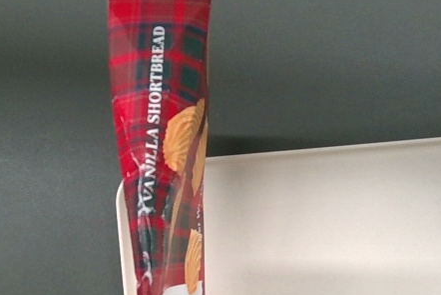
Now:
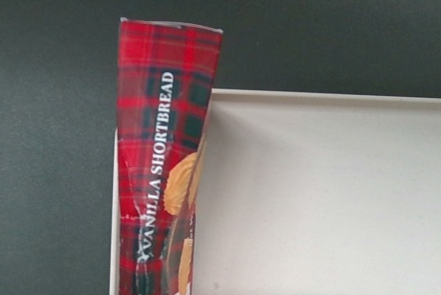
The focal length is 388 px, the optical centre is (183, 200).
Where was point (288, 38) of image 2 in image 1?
[239, 107]
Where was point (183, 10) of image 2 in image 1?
hidden
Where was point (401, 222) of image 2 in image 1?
[339, 239]
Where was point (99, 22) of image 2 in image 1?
[92, 114]
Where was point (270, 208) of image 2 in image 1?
[238, 241]
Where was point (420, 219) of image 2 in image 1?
[354, 235]
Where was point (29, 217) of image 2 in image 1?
[59, 269]
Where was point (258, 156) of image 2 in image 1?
[225, 202]
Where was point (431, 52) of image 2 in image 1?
[352, 103]
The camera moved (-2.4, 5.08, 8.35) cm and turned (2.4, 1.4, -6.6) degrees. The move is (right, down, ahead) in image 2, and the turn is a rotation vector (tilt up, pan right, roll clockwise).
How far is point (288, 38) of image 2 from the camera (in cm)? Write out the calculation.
In image 1: (239, 107)
Lens distortion: small
With the camera's turn undone = (239, 107) rotated by (-2.4, -1.4, 6.6) degrees = (238, 131)
Disparity in y = 131 − 38 = 93 px
Pixels from centre = 131 − 200 = -69 px
Depth = (focal length × move down − pixels from centre × move ahead) ÷ disparity = (388 × 5.08 − (-69) × 8.35) ÷ 93 = (1971.04 − (-576.15)) ÷ 93 = 2547.19 ÷ 93 = 27.4 cm
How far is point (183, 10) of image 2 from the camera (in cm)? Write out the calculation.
In image 1: hidden, so can't triangulate
Depth by eye ≈ 27.1 cm
